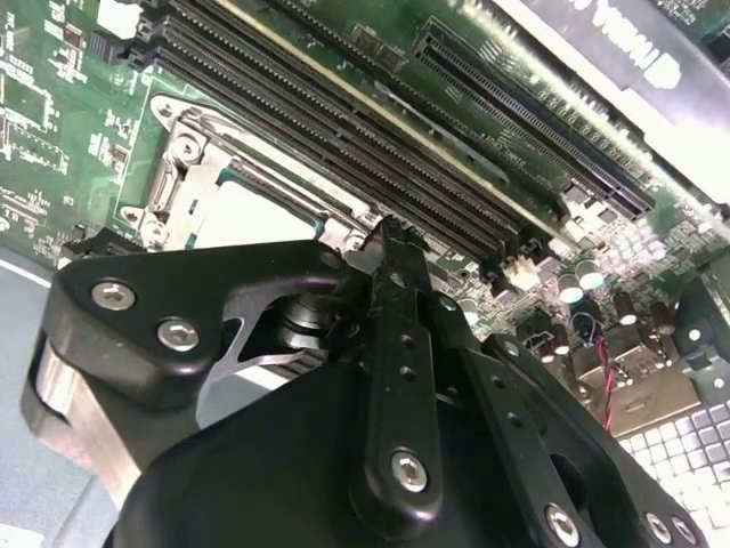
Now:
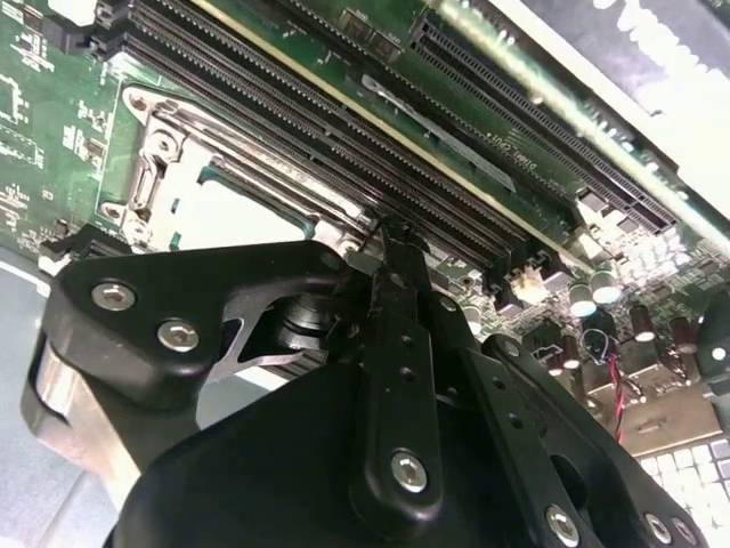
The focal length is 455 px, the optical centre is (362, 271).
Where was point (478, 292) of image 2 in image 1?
[474, 284]
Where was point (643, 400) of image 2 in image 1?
[630, 382]
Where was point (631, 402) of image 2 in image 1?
[618, 385]
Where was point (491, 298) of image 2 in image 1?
[487, 286]
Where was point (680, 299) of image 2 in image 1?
[657, 285]
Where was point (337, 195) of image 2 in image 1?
[345, 194]
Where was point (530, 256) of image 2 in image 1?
[523, 244]
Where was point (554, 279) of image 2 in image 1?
[545, 263]
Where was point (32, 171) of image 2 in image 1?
[56, 178]
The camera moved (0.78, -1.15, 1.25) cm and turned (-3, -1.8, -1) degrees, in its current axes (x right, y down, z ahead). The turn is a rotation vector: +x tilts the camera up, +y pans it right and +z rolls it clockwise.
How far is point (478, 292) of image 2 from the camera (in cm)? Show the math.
Match in image 1: (474, 284)
Lens distortion: small
Corrected for the turn = (474, 284) rotated by (3, 1.8, 1) degrees = (489, 262)
Parallax in y = 262 - 292 = -30 px
Pixels from centre = 262 - 271 = -9 px
Depth = (focal length * move down - pixels from centre * move ahead) / parallax = (455 * (-1.15) - (-9) * 1.25) / (-30) = (-523.25 - (-11.25)) / (-30) = -512 / (-30) = 17.1 cm
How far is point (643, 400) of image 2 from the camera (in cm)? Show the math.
Match in image 1: (630, 382)
Lens distortion: small
Corrected for the turn = (630, 382) rotated by (3, 1.8, 1) degrees = (645, 364)
Parallax in y = 364 - 400 = -36 px
Pixels from centre = 364 - 271 = 93 px
Depth = (focal length * move down - pixels from centre * move ahead) / parallax = (455 * (-1.15) - 93 * 1.25) / (-36) = (-523.25 - 116.25) / (-36) = -639.5 / (-36) = 17.8 cm
